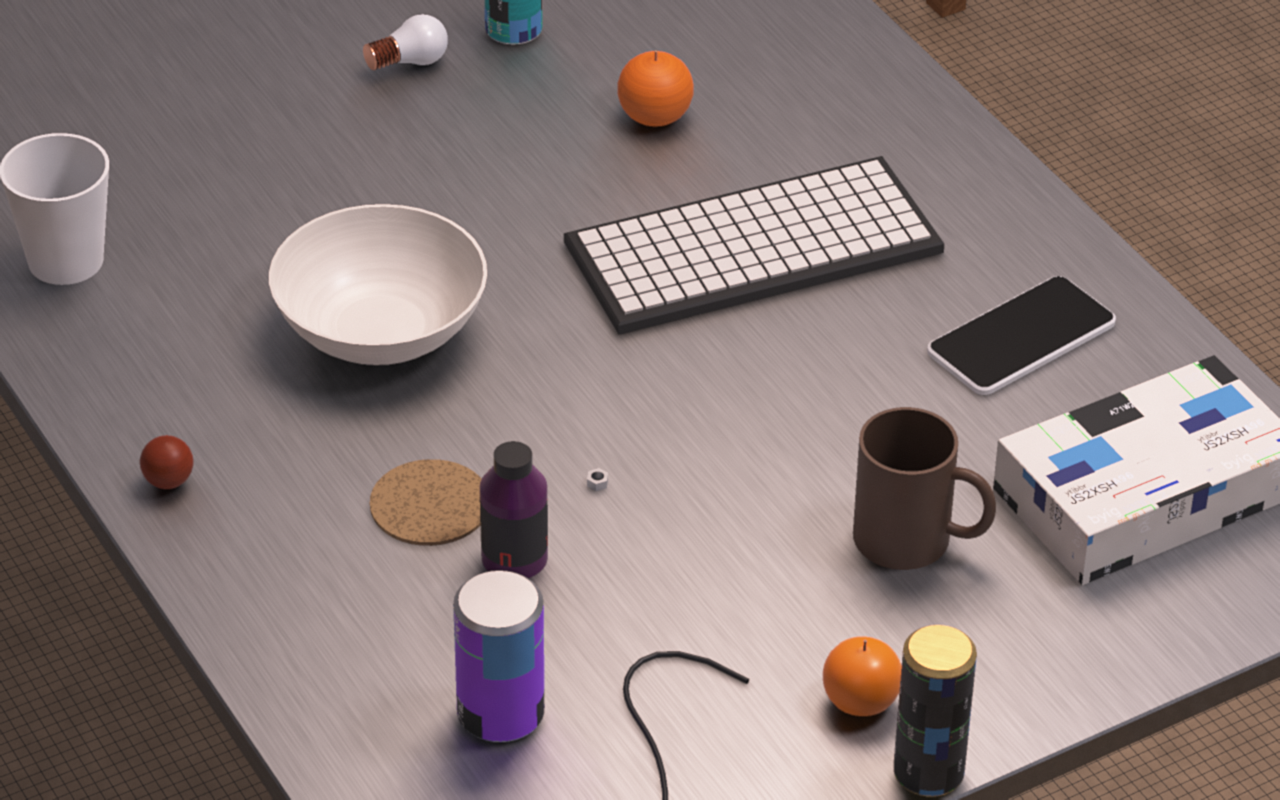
Measured in 3D, the distance from the bulb at pixel (409, 44) to the nut at pixel (598, 483) is 0.58 metres.
The distance between the camera and point (562, 661) comes out to 2.84 metres.
Looking through the camera, the bowl at pixel (378, 282) is about 3.16 metres away.
The scene depth at point (834, 266) is 3.17 metres.
Point (283, 293) lies at a distance from point (723, 260) of about 0.38 metres.
The 3D distance between the keyboard at pixel (751, 244) and the bowl at pixel (378, 282) comes to 0.32 metres.
